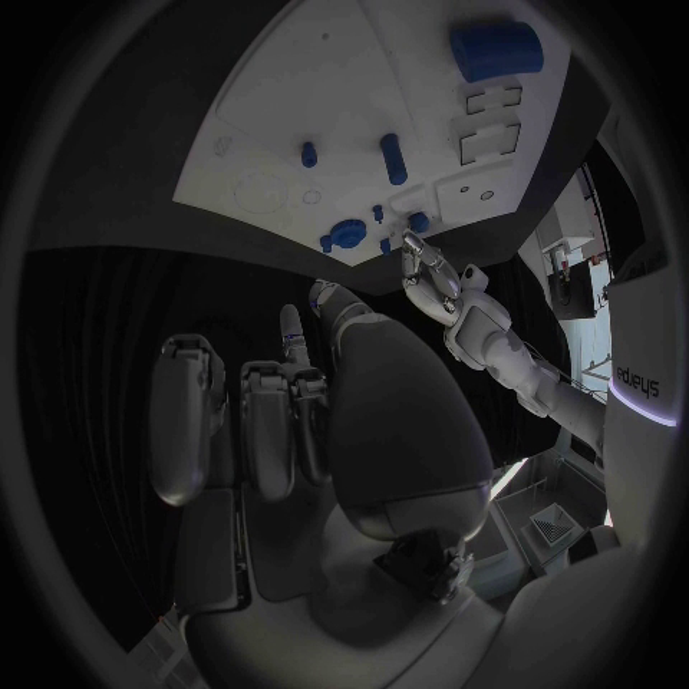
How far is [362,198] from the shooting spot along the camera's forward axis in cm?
23.2

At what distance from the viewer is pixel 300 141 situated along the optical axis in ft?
0.409

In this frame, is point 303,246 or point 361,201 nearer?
point 361,201

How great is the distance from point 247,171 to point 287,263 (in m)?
0.245

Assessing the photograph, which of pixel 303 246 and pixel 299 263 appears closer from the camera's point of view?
pixel 303 246

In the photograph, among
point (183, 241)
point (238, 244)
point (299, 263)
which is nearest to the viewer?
point (183, 241)

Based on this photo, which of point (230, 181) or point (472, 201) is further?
point (472, 201)

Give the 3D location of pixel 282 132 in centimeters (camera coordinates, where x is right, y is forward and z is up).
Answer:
(-4.5, 11.3, 13.3)

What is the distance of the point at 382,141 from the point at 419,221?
0.160m

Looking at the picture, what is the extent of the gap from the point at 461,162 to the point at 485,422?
51.36 inches

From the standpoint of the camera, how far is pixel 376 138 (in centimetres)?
13.1

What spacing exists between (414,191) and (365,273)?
34.3 cm

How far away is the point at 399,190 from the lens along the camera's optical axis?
22.0 cm

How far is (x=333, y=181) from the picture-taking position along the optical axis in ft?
0.584

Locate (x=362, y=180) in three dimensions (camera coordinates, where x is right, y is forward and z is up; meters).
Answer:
(0.025, 0.179, 0.142)

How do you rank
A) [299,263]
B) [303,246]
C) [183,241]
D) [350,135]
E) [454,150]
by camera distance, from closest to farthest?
[350,135]
[454,150]
[183,241]
[303,246]
[299,263]

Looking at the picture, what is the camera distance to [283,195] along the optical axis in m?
0.200

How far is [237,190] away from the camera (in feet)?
0.558

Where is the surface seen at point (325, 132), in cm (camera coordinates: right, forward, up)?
(-1.2, 12.1, 13.8)

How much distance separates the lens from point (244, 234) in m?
0.257

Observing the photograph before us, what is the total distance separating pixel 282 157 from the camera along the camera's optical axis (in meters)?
0.135

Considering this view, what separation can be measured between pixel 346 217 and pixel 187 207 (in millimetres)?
221

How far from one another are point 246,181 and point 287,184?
0.153 ft
